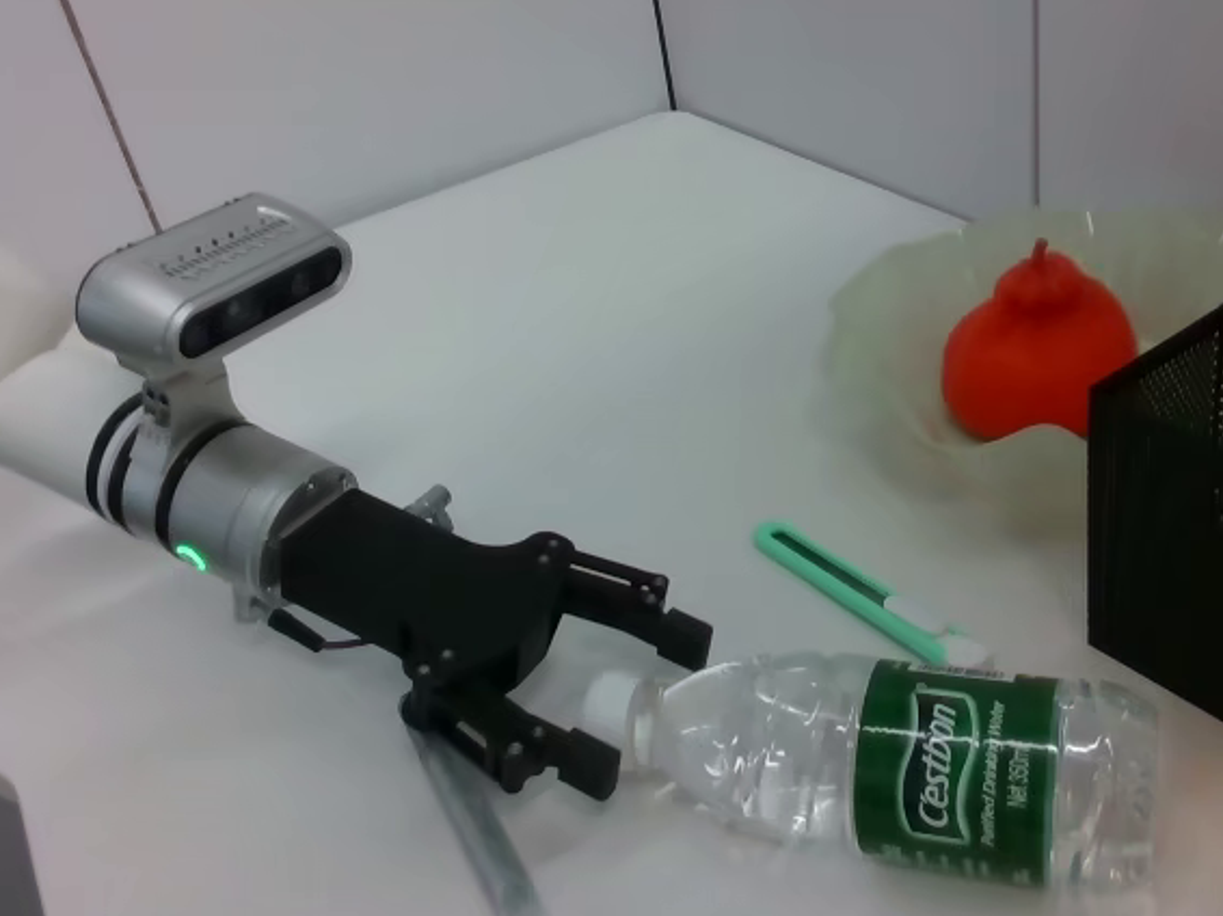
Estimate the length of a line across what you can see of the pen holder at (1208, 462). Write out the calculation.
Physical size ≈ 13.2 cm
Opposite edges: (1208, 314), (1208, 711)
Apparent size = 711 − 314 = 397 px
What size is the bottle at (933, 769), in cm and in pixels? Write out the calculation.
Physical size ≈ 17.3 cm
Opposite edges: (592, 733), (1153, 793)
Apparent size = √((1153 − 592)² + (793 − 733)²) = 564 px
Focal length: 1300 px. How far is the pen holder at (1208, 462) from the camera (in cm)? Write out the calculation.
Distance from the camera = focal length × physical size ÷ apparent size = 1300 × 13.2 ÷ 397 = 43.2 cm
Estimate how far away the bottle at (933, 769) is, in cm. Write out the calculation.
Distance from the camera = focal length × physical size ÷ apparent size = 1300 × 17.3 ÷ 564 = 39.9 cm
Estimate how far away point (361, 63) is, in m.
0.909
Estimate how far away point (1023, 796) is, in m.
0.365
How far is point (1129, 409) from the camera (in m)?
0.406
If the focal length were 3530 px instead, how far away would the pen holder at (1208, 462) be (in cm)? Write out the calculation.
Distance from the camera = focal length × physical size ÷ apparent size = 3530 × 13.2 ÷ 397 = 117.4 cm
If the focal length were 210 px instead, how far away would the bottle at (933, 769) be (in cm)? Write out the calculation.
Distance from the camera = focal length × physical size ÷ apparent size = 210 × 17.3 ÷ 564 = 6.4 cm
